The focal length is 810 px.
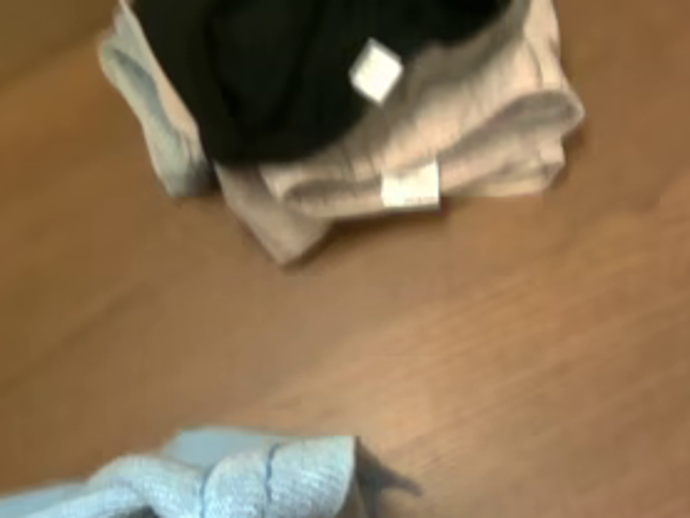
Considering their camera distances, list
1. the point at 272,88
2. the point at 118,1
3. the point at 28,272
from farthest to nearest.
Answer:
the point at 118,1 > the point at 28,272 > the point at 272,88

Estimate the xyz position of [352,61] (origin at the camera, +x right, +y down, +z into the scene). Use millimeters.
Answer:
(3, -122, 503)

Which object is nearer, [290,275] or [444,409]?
[444,409]

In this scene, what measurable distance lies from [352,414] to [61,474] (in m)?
0.210

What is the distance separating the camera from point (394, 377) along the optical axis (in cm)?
54.4

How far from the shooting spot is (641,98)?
0.596 metres

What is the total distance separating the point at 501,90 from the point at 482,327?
0.152 metres

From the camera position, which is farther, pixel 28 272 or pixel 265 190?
pixel 28 272

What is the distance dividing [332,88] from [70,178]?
0.264 m

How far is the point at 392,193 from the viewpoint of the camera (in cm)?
55.2

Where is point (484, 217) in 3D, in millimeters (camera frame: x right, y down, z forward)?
(93, -29, 578)

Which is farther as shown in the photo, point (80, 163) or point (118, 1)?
point (118, 1)

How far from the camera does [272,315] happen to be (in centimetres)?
57.3

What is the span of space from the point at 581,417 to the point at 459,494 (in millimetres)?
87

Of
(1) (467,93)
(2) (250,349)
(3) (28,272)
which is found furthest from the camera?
(3) (28,272)

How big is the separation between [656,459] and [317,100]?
29.0 centimetres

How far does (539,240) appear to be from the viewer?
56.6cm

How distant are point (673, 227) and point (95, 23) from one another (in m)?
0.494

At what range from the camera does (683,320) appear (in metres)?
0.534

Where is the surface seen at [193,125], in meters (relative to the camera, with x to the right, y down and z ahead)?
(-0.105, -0.092, 0.548)

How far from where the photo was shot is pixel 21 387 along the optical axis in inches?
22.82

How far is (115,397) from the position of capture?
1.857ft

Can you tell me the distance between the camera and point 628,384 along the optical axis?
52.3 cm
